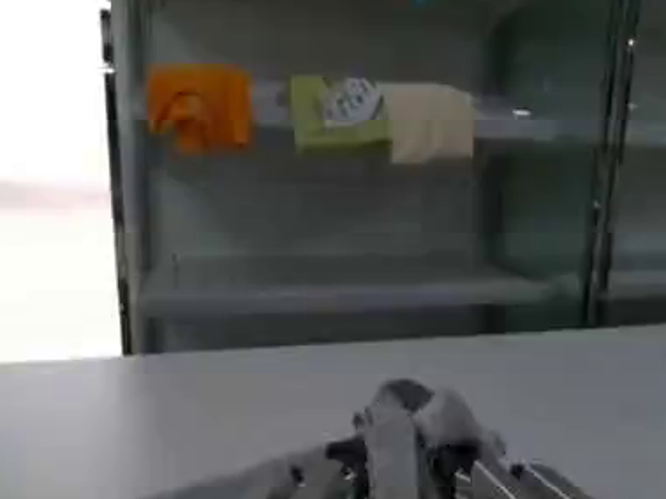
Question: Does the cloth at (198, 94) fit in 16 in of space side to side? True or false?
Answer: true

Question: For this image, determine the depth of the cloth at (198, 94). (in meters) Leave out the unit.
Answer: 1.037

